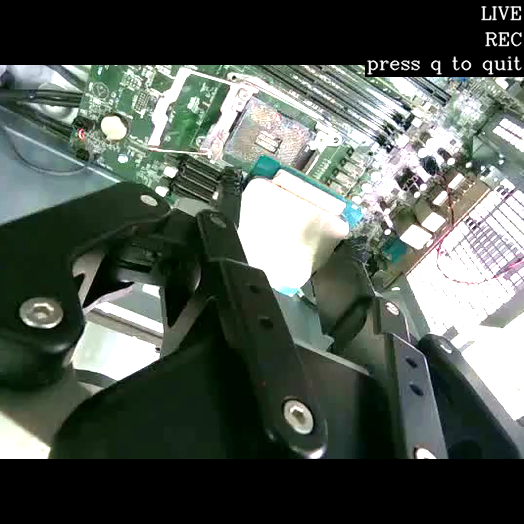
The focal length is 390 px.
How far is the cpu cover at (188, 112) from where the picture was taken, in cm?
30 cm
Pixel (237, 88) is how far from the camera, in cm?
28 cm
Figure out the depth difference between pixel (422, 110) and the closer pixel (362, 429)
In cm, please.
21 cm
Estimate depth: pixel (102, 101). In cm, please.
30 cm
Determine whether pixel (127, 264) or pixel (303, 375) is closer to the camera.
pixel (303, 375)
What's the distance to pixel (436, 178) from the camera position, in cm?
33 cm
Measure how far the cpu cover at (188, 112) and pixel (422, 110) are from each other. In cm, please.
18 cm
